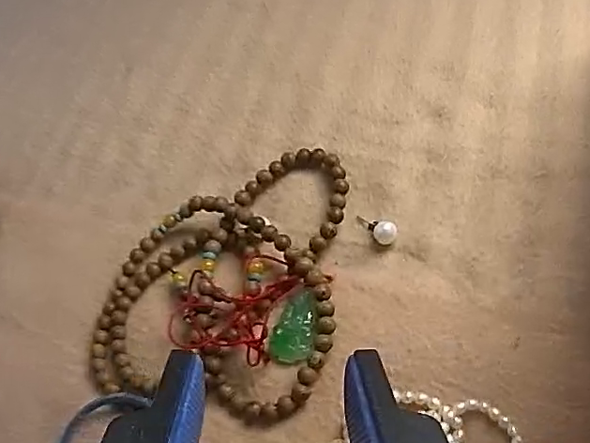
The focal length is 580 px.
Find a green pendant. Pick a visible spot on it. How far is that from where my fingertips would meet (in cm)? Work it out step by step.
Where the fingertips would meet: pixel (277, 378), depth: about 12.9 cm
Green pendant: pixel (288, 346), depth: about 21.0 cm
Ahead = object depth - fingertip depth = 21.0 - 12.9 = 8.1 cm
Right of the fingertips: about 0.5 cm
Down from the fingertips: about 1.1 cm
Distance = sqrt(ahead^2 + right^2 + down^2) = sqrt(8.1^2 + 0.5^2 + 1.1^2) = 8.2 cm
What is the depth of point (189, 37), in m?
0.309
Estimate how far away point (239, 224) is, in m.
0.242
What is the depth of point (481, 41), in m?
0.246
